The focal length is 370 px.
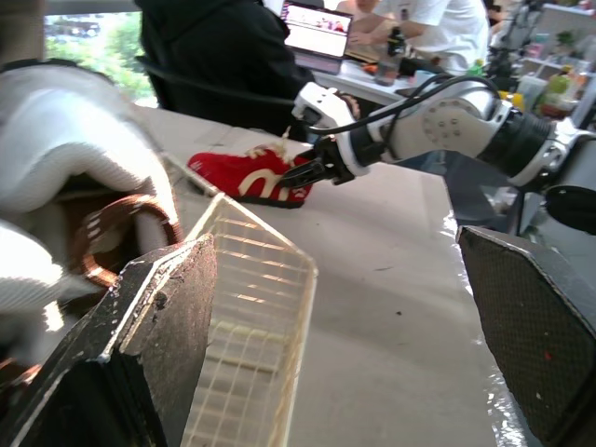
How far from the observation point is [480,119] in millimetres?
323

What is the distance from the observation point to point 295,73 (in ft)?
2.694

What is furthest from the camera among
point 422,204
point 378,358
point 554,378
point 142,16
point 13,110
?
point 142,16

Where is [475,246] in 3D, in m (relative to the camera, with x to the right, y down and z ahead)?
(0.043, 0.006, 0.091)

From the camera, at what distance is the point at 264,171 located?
43.2 centimetres

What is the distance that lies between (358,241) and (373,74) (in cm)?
96.7

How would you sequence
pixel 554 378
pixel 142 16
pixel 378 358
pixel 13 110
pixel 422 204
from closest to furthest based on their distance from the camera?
pixel 554 378
pixel 13 110
pixel 378 358
pixel 422 204
pixel 142 16

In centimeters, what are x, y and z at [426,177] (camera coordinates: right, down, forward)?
(21.7, -7.9, 63.2)

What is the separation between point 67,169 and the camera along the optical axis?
0.087m

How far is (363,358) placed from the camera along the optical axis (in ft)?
0.986

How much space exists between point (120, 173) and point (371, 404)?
24.7 cm

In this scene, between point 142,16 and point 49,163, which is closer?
point 49,163

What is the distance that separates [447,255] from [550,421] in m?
0.405

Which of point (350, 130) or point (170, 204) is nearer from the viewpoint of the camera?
point (170, 204)

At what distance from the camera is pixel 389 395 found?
278 millimetres

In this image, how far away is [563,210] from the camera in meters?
0.325

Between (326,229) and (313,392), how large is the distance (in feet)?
0.703

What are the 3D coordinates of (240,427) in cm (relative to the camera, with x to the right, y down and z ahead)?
(-3.9, 13.3, 23.6)

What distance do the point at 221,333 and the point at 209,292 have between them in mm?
215

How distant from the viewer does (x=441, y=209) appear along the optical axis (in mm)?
540

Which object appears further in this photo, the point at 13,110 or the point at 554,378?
the point at 13,110

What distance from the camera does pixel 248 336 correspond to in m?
0.294

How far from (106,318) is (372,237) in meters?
0.408
